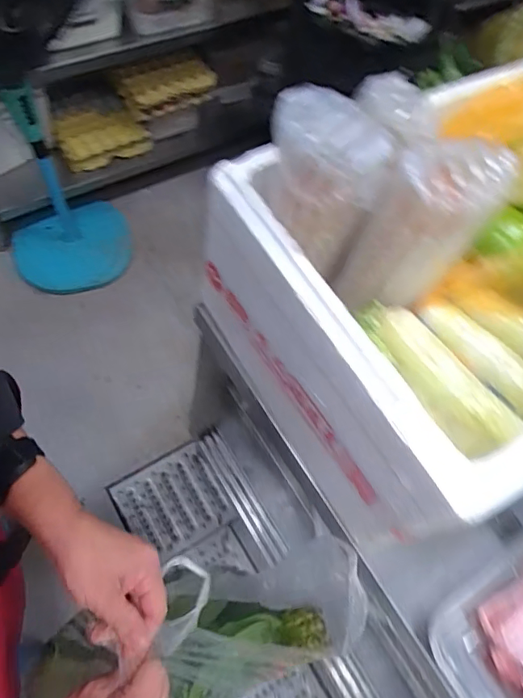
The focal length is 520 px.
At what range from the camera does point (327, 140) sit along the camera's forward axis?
485 mm

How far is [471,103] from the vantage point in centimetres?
74.1

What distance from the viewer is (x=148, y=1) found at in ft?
4.423

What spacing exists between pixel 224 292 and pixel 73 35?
40.00 inches

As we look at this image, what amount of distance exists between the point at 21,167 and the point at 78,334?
1.868 feet

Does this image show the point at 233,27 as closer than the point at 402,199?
No

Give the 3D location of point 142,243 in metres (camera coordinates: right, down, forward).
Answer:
(-0.444, -0.391, 1.860)

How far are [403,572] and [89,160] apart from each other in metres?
1.576

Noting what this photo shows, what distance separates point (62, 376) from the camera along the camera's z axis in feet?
5.587

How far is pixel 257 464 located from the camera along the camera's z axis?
4.461 ft

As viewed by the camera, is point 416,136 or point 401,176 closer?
point 401,176

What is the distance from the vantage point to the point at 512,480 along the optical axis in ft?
1.529

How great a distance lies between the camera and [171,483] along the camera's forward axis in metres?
1.492

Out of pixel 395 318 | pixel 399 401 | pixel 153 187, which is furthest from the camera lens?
pixel 153 187

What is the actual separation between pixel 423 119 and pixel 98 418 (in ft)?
4.710

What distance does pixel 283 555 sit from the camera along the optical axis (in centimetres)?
134.7

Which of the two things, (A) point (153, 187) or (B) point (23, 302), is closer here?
(B) point (23, 302)

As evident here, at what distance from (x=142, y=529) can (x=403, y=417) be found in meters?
1.178

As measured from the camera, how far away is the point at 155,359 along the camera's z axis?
176.0cm

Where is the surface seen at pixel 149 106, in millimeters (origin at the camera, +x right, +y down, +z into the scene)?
(-378, -817, 1674)

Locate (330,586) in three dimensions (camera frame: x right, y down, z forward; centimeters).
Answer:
(16.2, 57.4, 130.1)

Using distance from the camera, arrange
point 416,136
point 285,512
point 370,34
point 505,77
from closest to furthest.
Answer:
1. point 416,136
2. point 505,77
3. point 285,512
4. point 370,34

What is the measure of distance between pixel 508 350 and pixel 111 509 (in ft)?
3.947
